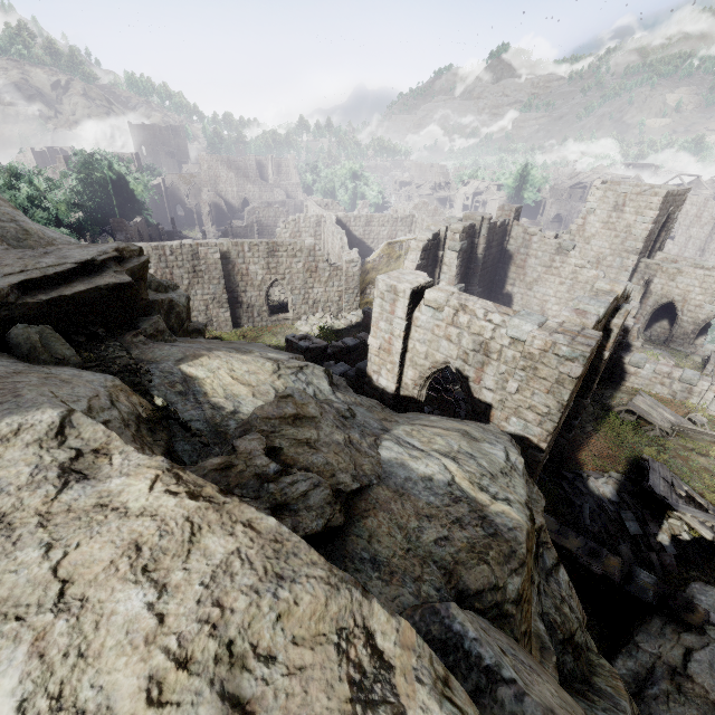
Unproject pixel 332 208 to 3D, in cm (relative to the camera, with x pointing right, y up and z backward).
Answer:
(-308, 1828, -4381)

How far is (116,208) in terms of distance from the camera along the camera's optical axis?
42875mm

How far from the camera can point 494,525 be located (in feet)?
14.4

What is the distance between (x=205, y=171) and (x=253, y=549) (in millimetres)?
86398

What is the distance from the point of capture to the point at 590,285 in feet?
78.7

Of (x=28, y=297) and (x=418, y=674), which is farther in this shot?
(x=28, y=297)

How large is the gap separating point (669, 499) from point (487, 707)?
42.9 ft

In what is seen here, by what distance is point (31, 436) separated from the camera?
2357 mm

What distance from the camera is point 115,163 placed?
137 feet

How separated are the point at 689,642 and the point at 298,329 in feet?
80.7

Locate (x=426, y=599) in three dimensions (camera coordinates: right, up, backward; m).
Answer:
(0.71, -2.49, -3.68)

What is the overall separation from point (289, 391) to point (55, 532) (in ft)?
10.9

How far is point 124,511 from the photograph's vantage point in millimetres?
2047

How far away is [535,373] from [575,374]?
0.86 m

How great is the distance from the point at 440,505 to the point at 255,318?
25305 mm

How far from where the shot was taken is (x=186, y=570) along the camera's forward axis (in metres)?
1.81

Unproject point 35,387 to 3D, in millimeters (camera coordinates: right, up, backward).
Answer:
(-2476, -227, -2746)

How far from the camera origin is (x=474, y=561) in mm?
4000

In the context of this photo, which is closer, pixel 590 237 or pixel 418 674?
pixel 418 674

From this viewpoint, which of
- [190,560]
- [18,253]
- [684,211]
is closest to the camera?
[190,560]

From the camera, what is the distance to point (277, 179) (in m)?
77.3

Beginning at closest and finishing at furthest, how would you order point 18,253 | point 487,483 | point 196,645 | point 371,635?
point 196,645 → point 371,635 → point 487,483 → point 18,253

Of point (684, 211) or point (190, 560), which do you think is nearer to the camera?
point (190, 560)
